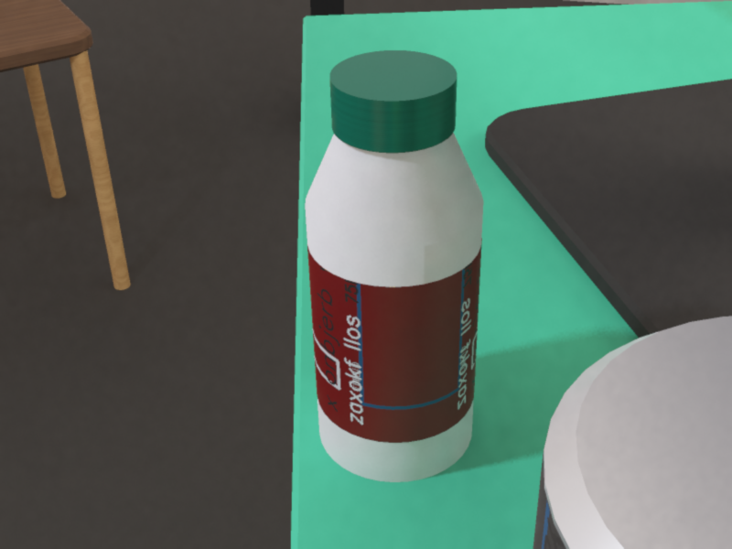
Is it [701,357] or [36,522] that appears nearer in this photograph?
[701,357]

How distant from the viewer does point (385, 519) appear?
0.272m

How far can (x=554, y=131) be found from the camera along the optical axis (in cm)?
43.8

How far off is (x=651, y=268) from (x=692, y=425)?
0.218 metres

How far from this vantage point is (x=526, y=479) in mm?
283

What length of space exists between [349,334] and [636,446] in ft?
0.419

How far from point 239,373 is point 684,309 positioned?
4.215ft

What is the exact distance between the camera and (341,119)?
0.236 metres

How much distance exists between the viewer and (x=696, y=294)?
1.104 ft

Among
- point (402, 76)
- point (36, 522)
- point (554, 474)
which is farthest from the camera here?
point (36, 522)

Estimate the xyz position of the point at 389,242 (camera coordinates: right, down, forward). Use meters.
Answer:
(0.005, -0.007, 0.239)

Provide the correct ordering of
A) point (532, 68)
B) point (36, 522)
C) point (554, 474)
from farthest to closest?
point (36, 522) → point (532, 68) → point (554, 474)

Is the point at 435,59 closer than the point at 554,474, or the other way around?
the point at 554,474

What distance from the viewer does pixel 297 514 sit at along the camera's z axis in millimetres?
274

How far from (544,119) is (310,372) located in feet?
0.614

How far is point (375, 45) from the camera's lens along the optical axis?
0.551 metres

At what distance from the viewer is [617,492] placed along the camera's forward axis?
0.130 m

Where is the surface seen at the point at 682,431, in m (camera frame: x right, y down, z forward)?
(0.043, 0.021, 0.139)

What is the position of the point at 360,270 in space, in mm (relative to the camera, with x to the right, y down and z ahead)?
(-1, -1, 245)

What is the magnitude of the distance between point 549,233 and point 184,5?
2763mm

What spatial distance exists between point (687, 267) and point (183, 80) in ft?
7.513

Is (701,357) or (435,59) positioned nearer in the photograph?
(701,357)

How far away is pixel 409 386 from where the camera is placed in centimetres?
26.3
